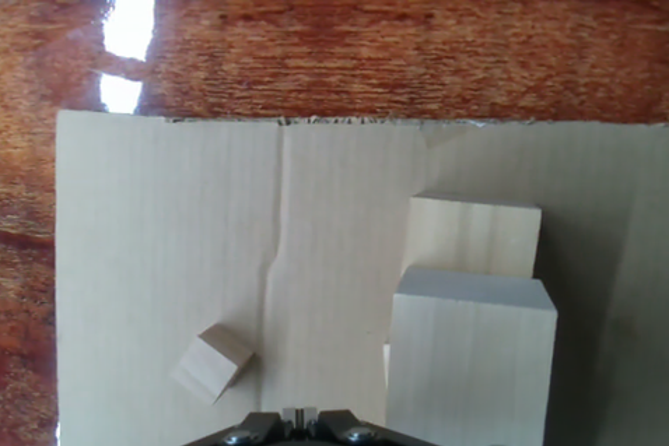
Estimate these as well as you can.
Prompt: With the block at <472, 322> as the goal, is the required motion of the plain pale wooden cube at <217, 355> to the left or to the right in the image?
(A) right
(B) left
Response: (A)

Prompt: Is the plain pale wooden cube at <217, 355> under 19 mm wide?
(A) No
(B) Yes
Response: (A)

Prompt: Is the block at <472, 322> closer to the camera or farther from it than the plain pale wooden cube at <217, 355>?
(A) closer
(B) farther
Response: (A)

